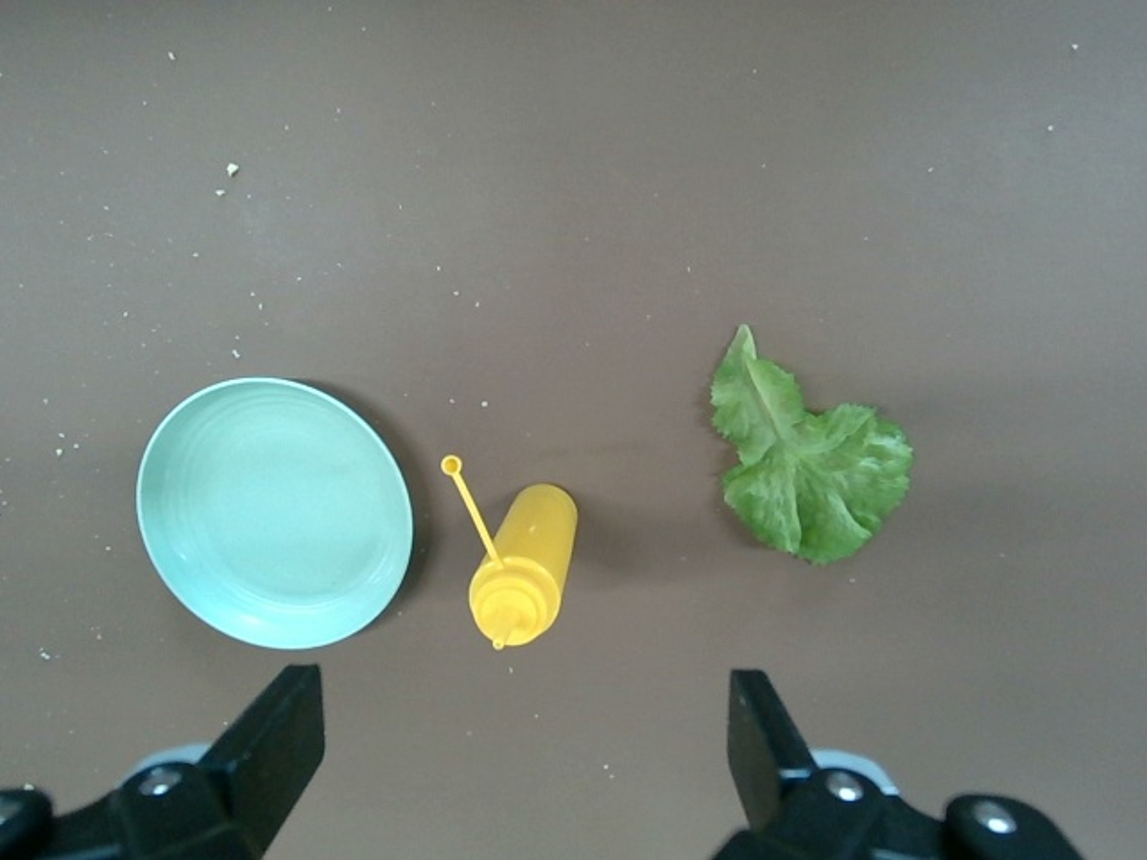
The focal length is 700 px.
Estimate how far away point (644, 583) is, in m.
0.500
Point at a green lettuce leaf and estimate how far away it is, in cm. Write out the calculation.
Position in the image: (810, 466)
Edge pixels: (710, 404), (885, 520)
Size in pixels = sqrt((885 - 710)**2 + (520 - 404)**2) = 210 px
Physical size ~ 14.5 cm
Depth = focal length * physical size / size in pixels = 700 * 14.5 / 210 = 48.3 cm
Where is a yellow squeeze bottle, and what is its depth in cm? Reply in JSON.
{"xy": [524, 565], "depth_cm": 35.5}
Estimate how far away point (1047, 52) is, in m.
0.412
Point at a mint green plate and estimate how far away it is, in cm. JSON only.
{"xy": [275, 513], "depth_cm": 50.1}
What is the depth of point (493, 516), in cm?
49.6
